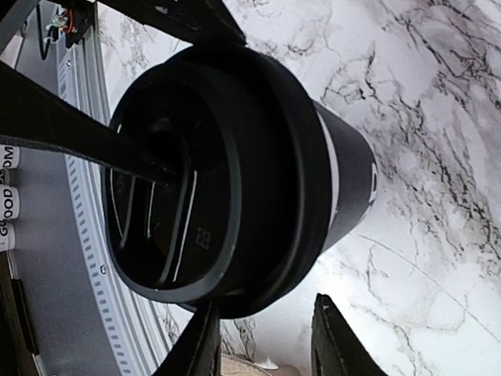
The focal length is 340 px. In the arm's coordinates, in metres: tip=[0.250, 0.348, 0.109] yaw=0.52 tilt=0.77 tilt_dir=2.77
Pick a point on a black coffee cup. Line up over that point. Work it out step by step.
Black coffee cup: pixel (277, 182)
Spot straight below the gripper: (361, 249)
Gap right in the picture ≈ 0.010 m, after correcting for the viewing angle (in raw pixels, the point is left of the landing spot)
Gap up in the picture ≈ 0.040 m
Picture right, in the arm's axes = (cos(yaw), sin(yaw)) = (cos(0.52), sin(0.52)) = (0.868, 0.497)
Picture up, in the arm's axes = (-sin(yaw), cos(yaw)) = (-0.497, 0.868)
Move = gap right × picture right + gap up × picture up = 0.010 × (0.868, 0.497) + 0.040 × (-0.497, 0.868) = (-0.011, 0.040) m
Goal = tip + move = (0.250, 0.348) + (-0.011, 0.040) = (0.239, 0.388) m
Length of the move = √((-0.011)² + 0.040²) = 0.041 m
Lined up already (within 0.02 m)? 0.041 ≥ 0.02, so no
